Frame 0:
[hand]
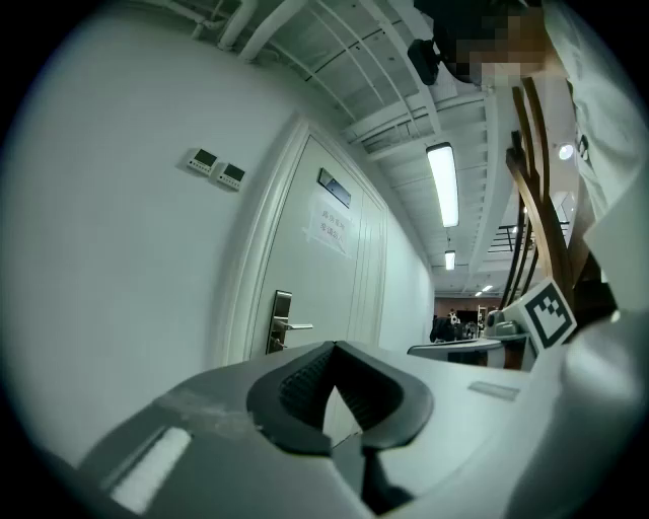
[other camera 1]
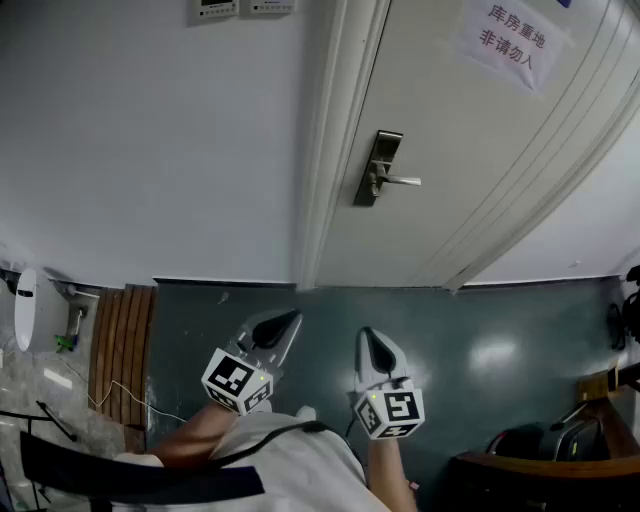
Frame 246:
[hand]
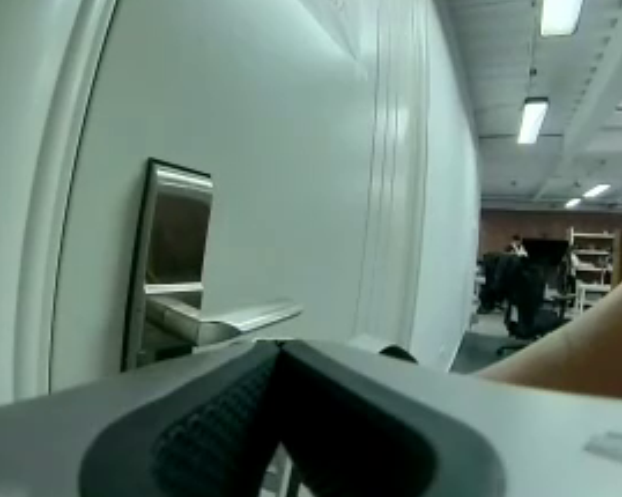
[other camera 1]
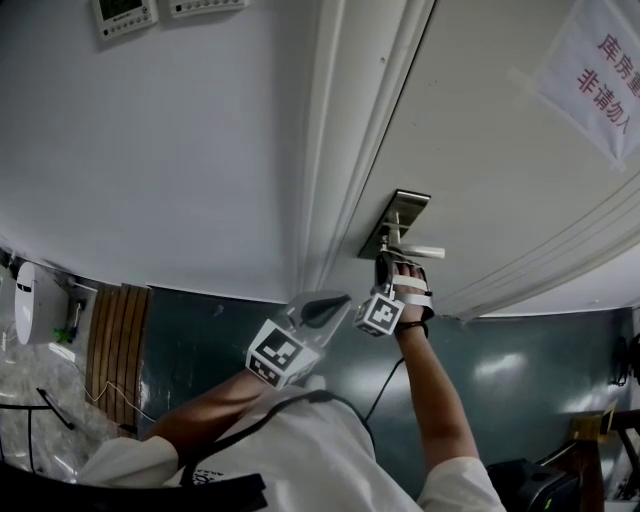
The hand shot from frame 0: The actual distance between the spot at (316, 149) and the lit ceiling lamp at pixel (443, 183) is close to 109.0 cm.
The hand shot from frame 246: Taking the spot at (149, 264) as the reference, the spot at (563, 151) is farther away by 324.6 cm.
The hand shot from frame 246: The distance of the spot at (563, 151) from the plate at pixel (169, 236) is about 451.9 cm.
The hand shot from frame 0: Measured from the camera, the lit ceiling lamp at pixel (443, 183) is 104.3 cm away.
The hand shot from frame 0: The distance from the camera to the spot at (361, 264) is 102.3 cm.
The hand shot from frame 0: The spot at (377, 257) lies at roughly 119.9 cm from the camera.
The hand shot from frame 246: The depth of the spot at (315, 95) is 46.9 cm.
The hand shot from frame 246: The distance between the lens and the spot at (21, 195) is 16.4 cm.
